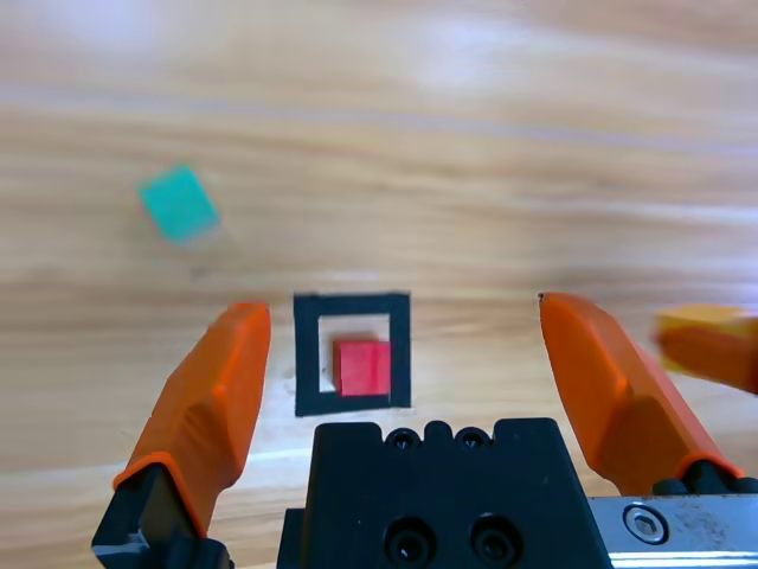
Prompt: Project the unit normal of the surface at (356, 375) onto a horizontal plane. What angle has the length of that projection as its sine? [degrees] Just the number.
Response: 2

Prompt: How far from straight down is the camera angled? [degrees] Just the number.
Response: 14

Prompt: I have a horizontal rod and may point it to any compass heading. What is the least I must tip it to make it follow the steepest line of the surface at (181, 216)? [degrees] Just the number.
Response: 0

